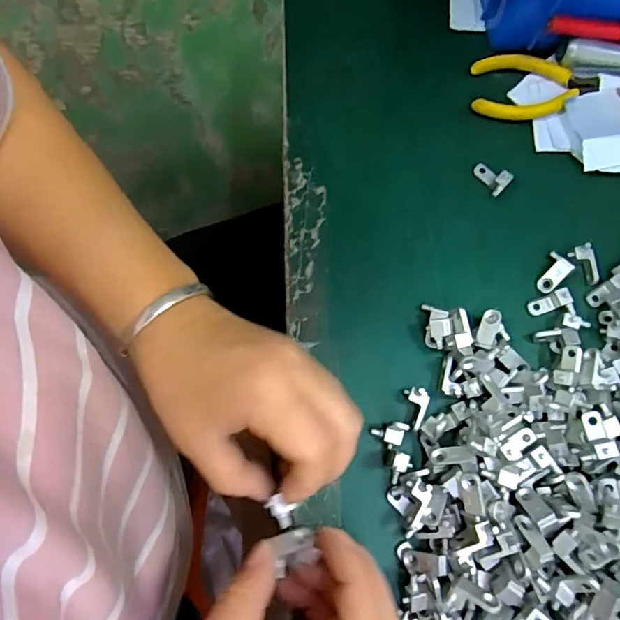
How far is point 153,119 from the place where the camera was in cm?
116.6

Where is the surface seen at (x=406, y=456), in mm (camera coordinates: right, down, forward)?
(53, 80, 280)

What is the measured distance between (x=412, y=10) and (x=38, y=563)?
39.1cm

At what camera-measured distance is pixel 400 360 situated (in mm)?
301

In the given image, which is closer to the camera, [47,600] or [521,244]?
[47,600]

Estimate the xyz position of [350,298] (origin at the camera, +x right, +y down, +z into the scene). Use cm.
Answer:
(2.4, -0.7, 31.0)

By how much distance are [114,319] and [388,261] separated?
161 millimetres

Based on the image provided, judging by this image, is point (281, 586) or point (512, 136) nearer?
point (281, 586)

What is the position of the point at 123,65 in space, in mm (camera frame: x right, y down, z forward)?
(-443, -578, 1211)

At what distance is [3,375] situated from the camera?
6.99 inches

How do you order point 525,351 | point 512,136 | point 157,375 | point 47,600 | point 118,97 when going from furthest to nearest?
point 118,97
point 512,136
point 525,351
point 157,375
point 47,600

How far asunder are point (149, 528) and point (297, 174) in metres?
0.227

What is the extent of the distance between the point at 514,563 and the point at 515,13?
0.323 m

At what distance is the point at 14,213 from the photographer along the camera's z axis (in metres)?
0.237

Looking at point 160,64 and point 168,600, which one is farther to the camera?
point 160,64

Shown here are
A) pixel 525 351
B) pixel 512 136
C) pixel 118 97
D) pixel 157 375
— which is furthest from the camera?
pixel 118 97

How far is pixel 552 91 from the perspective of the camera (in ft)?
1.118

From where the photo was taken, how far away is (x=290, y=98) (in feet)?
1.121

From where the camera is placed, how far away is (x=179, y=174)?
1.086 metres

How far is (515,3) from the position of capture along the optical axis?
0.320 m

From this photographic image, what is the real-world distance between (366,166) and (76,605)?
10.98 inches

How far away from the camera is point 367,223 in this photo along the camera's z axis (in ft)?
1.047

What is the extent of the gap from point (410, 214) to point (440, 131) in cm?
6.6
